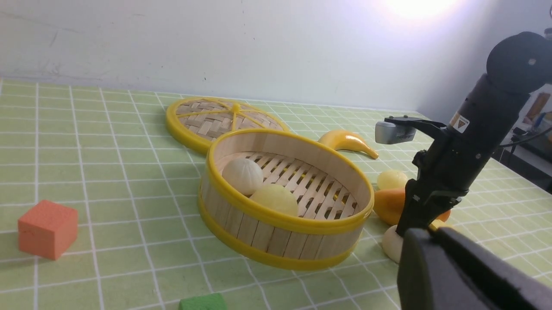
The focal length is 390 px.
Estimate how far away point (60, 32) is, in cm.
63.1
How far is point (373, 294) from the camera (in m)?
0.43
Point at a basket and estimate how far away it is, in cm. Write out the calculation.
Position in the image: (307, 241)
Opposite edges: (205, 172), (362, 228)
Apparent size = √((362 - 205)² + (228 - 172)²) = 167 px
True size ≈ 19.3 cm
Distance = focal length × true size / apparent size = 390 × 19.3 / 167 = 45.1 cm
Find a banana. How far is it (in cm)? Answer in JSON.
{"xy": [340, 139], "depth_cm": 72.5}
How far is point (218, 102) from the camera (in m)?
0.73
